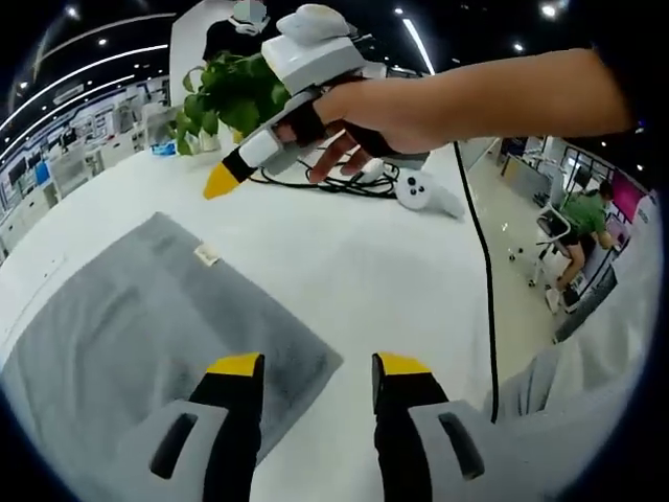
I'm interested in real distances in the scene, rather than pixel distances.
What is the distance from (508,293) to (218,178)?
2273 millimetres

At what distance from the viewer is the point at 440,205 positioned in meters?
0.342

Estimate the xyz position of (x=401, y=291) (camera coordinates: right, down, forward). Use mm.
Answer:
(78, 37, 219)

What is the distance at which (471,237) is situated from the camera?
1.031 feet

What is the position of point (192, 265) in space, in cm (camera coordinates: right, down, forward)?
(-14.9, 1.1, 21.5)

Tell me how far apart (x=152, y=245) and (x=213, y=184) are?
0.159 m

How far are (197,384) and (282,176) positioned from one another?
37.6 cm

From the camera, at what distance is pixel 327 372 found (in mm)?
151

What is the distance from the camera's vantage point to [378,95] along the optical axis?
0.113m

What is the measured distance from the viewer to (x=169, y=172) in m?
0.425

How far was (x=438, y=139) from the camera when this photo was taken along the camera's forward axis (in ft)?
0.427

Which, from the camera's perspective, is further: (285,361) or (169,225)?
(169,225)

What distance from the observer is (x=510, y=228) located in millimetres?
2344

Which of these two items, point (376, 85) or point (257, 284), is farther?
point (257, 284)

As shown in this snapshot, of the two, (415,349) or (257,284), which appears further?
(257,284)

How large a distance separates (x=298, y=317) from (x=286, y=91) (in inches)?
16.23

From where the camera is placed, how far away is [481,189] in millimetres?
2990

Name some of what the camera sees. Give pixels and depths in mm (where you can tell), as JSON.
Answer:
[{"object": "grey towel", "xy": [136, 335]}, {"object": "white table", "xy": [366, 261], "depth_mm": 247}, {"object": "small white label", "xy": [206, 253], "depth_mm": 232}, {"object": "cable", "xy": [335, 185]}, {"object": "white controller", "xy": [423, 192], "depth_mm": 334}]
